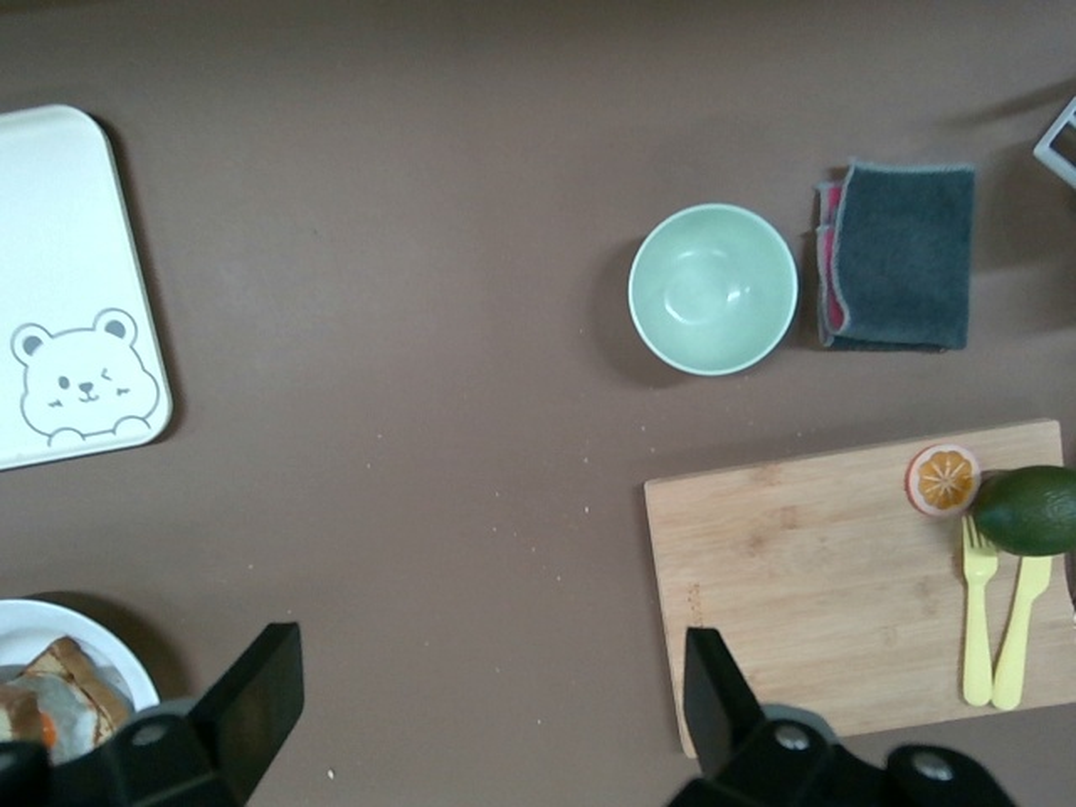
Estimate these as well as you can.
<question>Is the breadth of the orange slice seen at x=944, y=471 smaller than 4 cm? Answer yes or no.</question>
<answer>no</answer>
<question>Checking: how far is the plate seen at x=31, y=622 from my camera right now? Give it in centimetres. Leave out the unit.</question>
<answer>53.2</answer>
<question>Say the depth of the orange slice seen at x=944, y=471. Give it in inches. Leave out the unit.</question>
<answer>19.9</answer>
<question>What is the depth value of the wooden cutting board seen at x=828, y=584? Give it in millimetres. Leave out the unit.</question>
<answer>520</answer>
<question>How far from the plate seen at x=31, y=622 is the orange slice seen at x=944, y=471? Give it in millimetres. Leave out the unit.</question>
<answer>748</answer>
